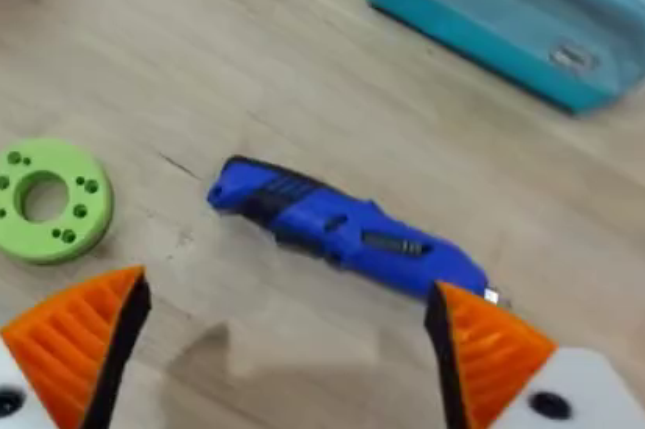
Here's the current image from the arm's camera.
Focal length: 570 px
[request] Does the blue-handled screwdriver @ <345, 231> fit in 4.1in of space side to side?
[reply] yes
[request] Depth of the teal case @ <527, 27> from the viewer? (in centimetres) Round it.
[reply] 44cm
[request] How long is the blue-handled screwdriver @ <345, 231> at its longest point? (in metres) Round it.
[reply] 0.21m
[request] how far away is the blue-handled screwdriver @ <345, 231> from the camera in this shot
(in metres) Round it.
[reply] 0.39m
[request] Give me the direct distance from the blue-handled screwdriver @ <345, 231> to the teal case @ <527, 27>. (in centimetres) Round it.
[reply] 22cm
